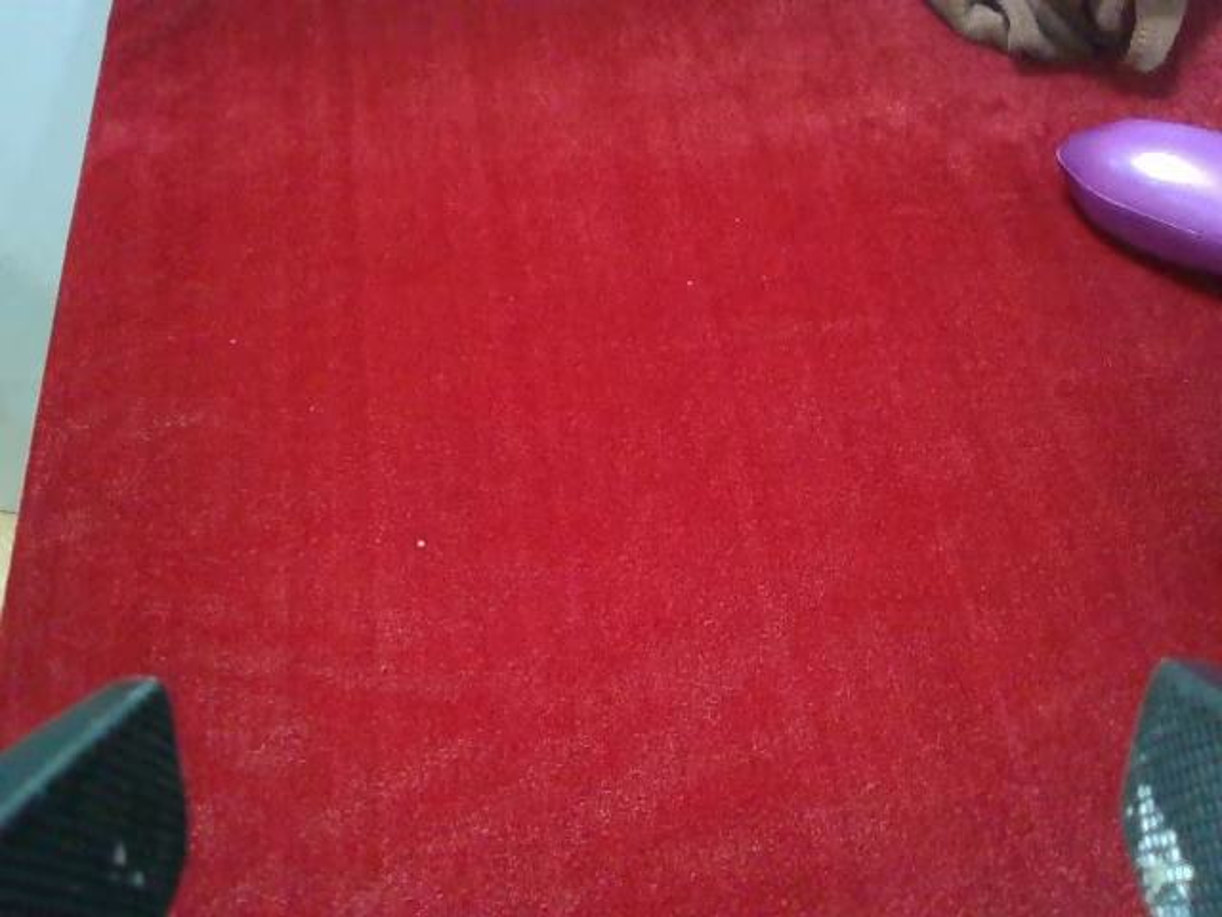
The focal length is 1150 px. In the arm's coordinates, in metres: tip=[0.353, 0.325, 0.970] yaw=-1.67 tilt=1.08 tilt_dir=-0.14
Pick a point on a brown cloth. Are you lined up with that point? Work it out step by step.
Brown cloth: at (1051, 29)
Going straight down, the gripper lands: below the image
Offset right in the image ≈ 0.186 m
Offset up in the image ≈ 0.383 m
Image right, in the arm's axes = (cos(yaw), sin(yaw)) = (cos(-1.67), sin(-1.67)) = (-0.099, -0.995)
Image up, in the arm's axes = (-sin(yaw), cos(yaw)) = (0.995, -0.099)
Move = offset right × image right + offset up × image up = 0.186 × (-0.099, -0.995) + 0.383 × (0.995, -0.099) = (0.363, -0.223) m
New position = tip + move = (0.353, 0.325) + (0.363, -0.223) = (0.716, 0.102) m
Distance to move = √(0.363² + (-0.223)²) = 0.426 m
Lined up (within 0.02 m)? 0.426 ≥ 0.02, so no
